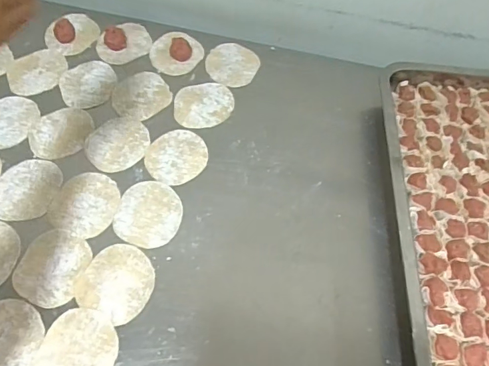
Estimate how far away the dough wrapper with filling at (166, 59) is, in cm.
66.4
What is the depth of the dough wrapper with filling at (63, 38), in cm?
67.5
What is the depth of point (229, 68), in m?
0.67
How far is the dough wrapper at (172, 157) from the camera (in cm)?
57.1
